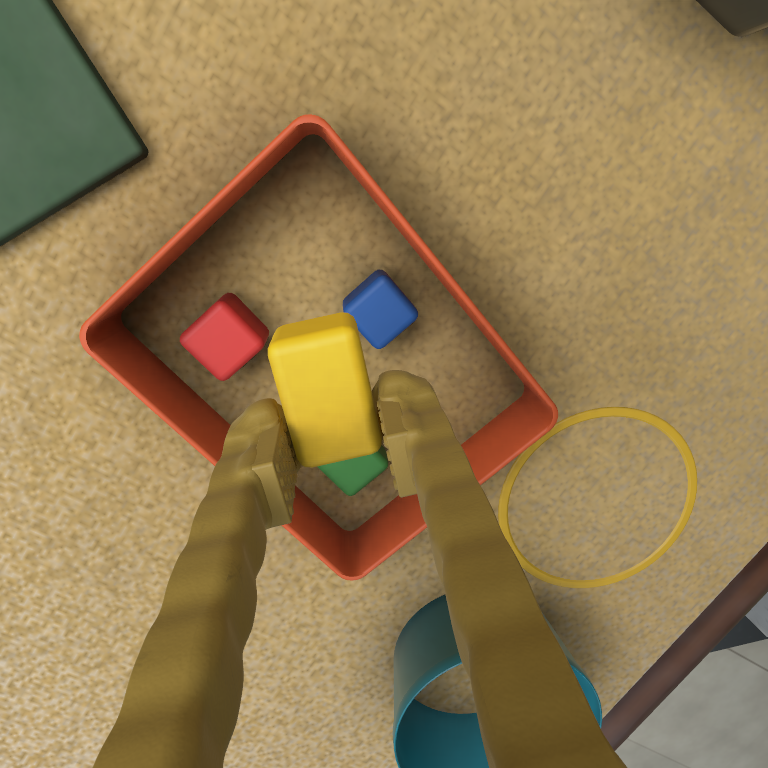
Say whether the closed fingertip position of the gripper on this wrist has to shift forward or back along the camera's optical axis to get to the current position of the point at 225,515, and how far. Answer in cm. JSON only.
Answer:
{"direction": "back", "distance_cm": 5.4}

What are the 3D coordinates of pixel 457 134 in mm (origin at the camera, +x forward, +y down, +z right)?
(263, -118, 35)

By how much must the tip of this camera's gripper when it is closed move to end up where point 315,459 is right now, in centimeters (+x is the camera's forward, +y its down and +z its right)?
(-1.1, 0.9, -0.5)

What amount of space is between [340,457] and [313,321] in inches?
1.62

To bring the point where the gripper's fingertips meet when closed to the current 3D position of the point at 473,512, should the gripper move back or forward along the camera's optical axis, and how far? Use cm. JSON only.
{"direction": "back", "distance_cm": 7.2}

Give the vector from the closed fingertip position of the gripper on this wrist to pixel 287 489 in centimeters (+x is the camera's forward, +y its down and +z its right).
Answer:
(-2.7, 1.5, -1.1)

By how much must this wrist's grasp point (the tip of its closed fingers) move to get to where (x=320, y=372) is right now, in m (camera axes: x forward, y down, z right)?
(-0.020, -0.016, -0.003)

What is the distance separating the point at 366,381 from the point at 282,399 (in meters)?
0.024

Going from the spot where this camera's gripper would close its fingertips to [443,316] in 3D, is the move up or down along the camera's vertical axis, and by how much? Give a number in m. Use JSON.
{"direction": "up", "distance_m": 0.048}

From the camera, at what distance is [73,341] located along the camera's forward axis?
0.908ft

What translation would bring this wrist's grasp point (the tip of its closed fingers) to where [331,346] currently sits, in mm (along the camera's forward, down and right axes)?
(-22, -23, 0)

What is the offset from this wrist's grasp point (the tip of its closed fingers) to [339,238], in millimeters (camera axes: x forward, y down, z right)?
(100, -85, -7)

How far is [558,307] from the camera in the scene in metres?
0.294

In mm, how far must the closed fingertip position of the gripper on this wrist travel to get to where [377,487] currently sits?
154

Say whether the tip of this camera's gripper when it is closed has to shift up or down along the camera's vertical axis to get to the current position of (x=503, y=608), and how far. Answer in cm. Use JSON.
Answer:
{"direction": "down", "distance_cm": 1.9}

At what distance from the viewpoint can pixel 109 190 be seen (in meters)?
0.257

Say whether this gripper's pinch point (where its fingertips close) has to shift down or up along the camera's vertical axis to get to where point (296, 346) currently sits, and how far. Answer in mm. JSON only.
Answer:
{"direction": "up", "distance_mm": 23}

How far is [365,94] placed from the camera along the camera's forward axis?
0.254m

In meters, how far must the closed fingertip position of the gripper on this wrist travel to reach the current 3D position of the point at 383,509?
0.161

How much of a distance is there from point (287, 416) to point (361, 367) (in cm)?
2.5
